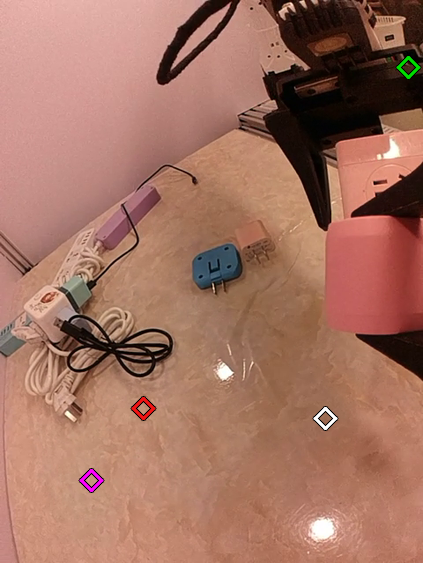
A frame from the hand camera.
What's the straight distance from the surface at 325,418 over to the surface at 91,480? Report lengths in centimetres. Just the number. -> 26.7
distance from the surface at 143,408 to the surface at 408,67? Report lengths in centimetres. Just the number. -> 38.8
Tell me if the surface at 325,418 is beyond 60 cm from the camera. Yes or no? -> no
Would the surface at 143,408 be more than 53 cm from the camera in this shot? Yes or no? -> no
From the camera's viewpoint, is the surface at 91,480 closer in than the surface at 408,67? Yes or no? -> no
